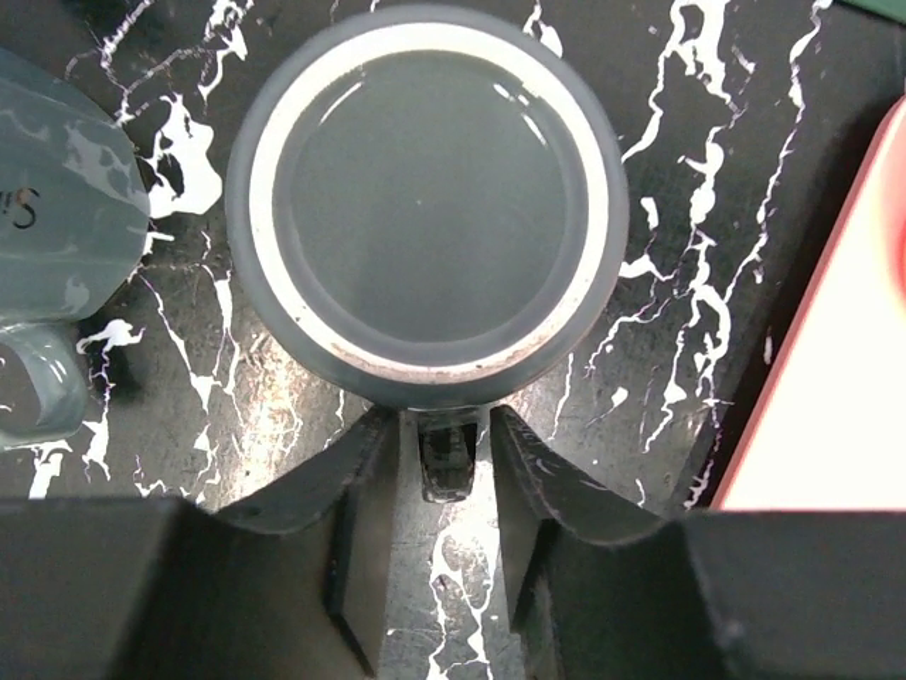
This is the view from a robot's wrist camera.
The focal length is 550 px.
Set the gripper width for the mug at 426,194: how wide is it?
Answer:
8.0cm
What's the depth of the mug at 426,194 in this frame?
Answer:
11.2cm
